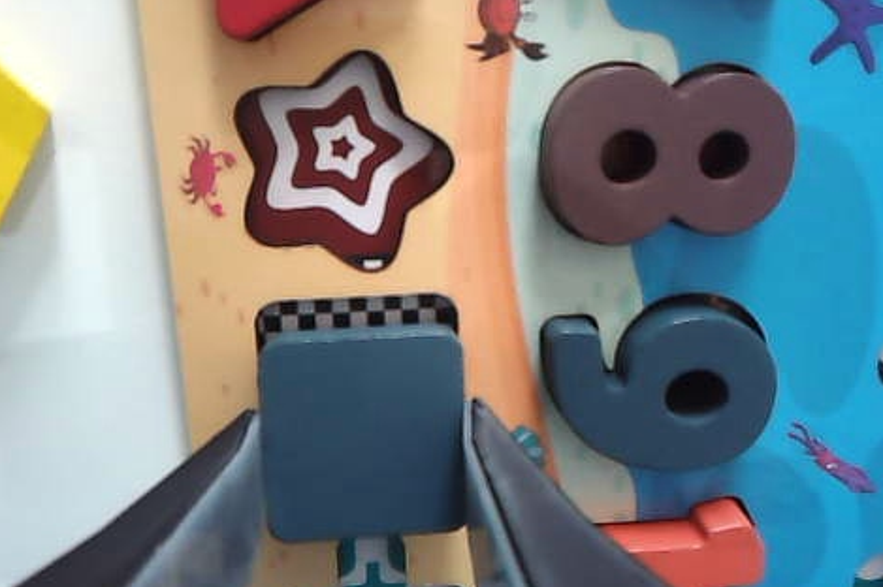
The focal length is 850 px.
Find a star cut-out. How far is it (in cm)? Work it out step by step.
Position in the image: (313, 196)
Edge pixels: (245, 206), (435, 135)
Apparent size = √((435 − 245)² + (206 − 135)²) = 203 px
True size ≈ 3.3 cm
Distance = focal length × true size ÷ apparent size = 850 × 3.3 ÷ 203 = 13.8 cm
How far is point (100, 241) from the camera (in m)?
0.14
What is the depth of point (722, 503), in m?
0.15
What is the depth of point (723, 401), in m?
0.14
